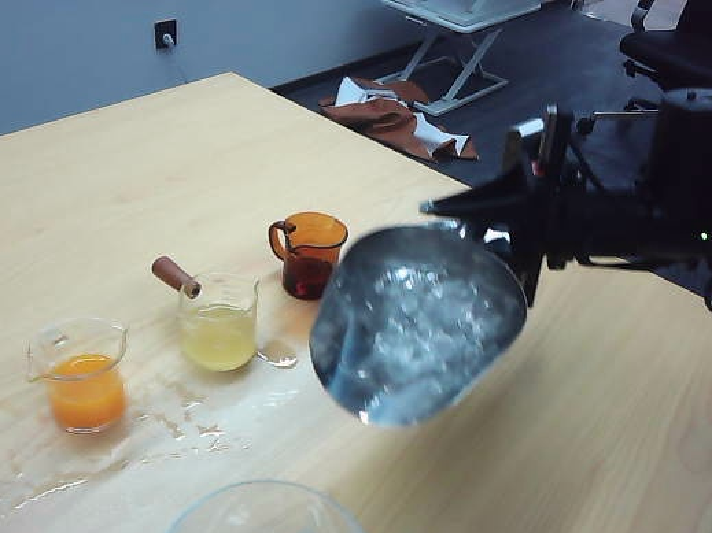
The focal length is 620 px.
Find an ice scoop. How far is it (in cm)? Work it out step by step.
Position in the image: (419, 321)
Edge pixels: (343, 258), (474, 383)
Apparent size = sqrt((474 - 343)**2 + (383 - 258)**2) = 181 px
Actual size ~ 11.7 cm
Distance from the camera = focal length * actual size / apparent size = 620 * 11.7 / 181 = 40.1 cm
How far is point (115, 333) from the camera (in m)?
0.442
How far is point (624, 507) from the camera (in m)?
0.448
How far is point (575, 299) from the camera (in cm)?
63.2
